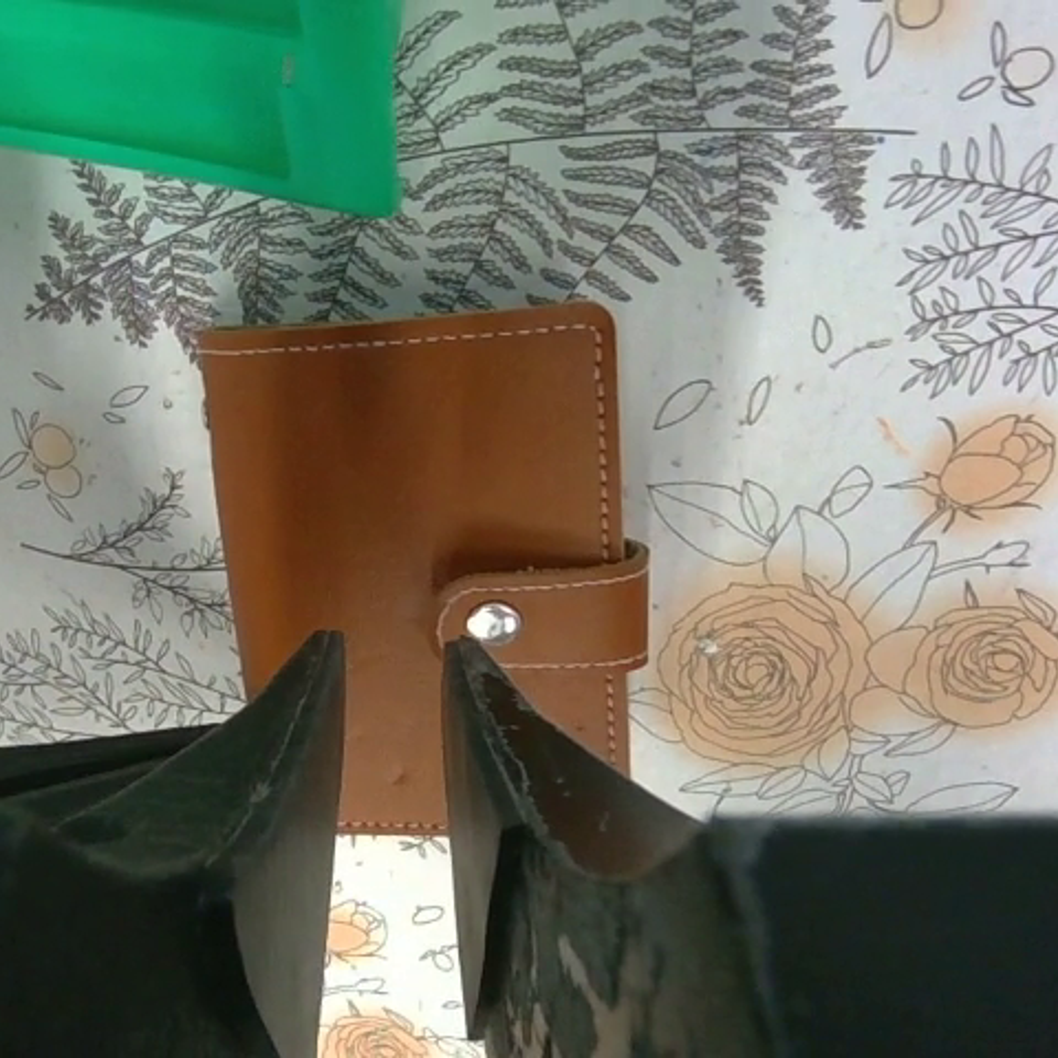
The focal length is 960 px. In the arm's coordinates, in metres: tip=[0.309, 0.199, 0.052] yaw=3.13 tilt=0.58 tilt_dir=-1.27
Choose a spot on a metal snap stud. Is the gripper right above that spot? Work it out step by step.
Metal snap stud: at (501, 618)
Spot straight below the gripper: (426, 586)
Gap right in the picture ≈ 0.014 m
Gap up in the picture ≈ -0.003 m
Picture right, in the arm's axes = (cos(yaw), sin(yaw)) = (cos(3.13), sin(3.13)) = (-1.000, 0.012)
Picture up, in the arm's axes = (-sin(yaw), cos(yaw)) = (-0.012, -1.000)
Move = gap right × picture right + gap up × picture up = 0.014 × (-1.000, 0.012) + (-0.003) × (-0.012, -1.000) = (-0.014, 0.003) m
Target = tip + move = (0.309, 0.199) + (-0.014, 0.003) = (0.295, 0.202) m
Distance to move = √((-0.014)² + 0.003²) = 0.014 m
Lined up (within 0.02 m)? 0.014 < 0.02, so yes
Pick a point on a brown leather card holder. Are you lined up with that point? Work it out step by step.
Brown leather card holder: at (417, 468)
Spot straight below the gripper: (426, 586)
Gap right in the picture ≈ -0.002 m
Gap up in the picture ≈ 0.022 m
Picture right, in the arm's axes = (cos(yaw), sin(yaw)) = (cos(3.13), sin(3.13)) = (-1.000, 0.012)
Picture up, in the arm's axes = (-sin(yaw), cos(yaw)) = (-0.012, -1.000)
Move = gap right × picture right + gap up × picture up = -0.002 × (-1.000, 0.012) + 0.022 × (-0.012, -1.000) = (0.002, -0.022) m
Target = tip + move = (0.309, 0.199) + (0.002, -0.022) = (0.311, 0.177) m
Distance to move = √(0.002² + (-0.022)²) = 0.022 m
Lined up (within 0.02 m)? 0.022 ≥ 0.02, so no
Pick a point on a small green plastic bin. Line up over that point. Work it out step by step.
Small green plastic bin: at (228, 93)
Spot straight below the gripper: (426, 586)
Gap right in the picture ≈ -0.024 m
Gap up in the picture ≈ 0.082 m
Picture right, in the arm's axes = (cos(yaw), sin(yaw)) = (cos(3.13), sin(3.13)) = (-1.000, 0.012)
Picture up, in the arm's axes = (-sin(yaw), cos(yaw)) = (-0.012, -1.000)
Move = gap right × picture right + gap up × picture up = -0.024 × (-1.000, 0.012) + 0.082 × (-0.012, -1.000) = (0.023, -0.082) m
Target = tip + move = (0.309, 0.199) + (0.023, -0.082) = (0.332, 0.117) m
Distance to move = √(0.023² + (-0.082)²) = 0.085 m
Lined up already (within 0.02 m)? 0.085 ≥ 0.02, so no
